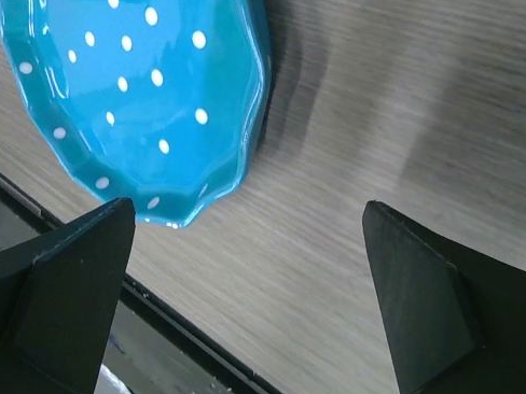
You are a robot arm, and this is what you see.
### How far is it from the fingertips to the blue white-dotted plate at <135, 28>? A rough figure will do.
about 12 cm

